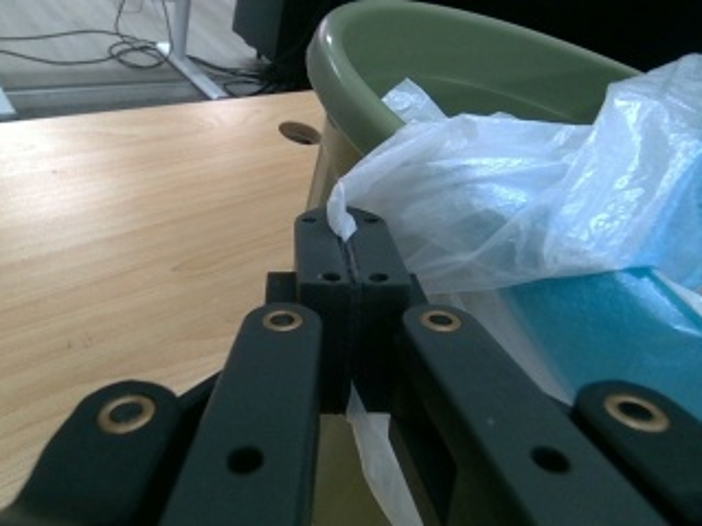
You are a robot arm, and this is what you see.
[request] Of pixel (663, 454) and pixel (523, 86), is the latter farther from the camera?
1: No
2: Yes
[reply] 2
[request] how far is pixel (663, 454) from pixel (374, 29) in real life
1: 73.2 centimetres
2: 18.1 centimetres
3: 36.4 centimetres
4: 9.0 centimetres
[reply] 2
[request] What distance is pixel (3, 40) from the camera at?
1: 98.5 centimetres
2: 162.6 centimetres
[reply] 2
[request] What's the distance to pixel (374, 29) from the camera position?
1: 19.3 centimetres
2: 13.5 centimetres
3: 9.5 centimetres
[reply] 1
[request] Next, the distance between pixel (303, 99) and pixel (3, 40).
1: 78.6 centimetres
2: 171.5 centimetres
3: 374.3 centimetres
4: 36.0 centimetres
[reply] 2
